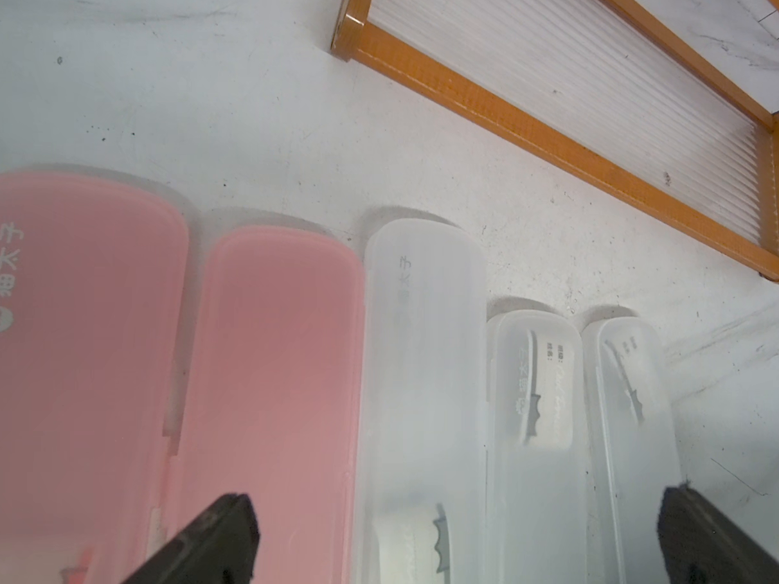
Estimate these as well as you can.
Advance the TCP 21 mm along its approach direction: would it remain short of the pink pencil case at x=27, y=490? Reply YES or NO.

YES

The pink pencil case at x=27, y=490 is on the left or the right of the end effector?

left

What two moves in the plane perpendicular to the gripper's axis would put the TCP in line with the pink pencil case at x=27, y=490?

left by 147 mm; down by 49 mm

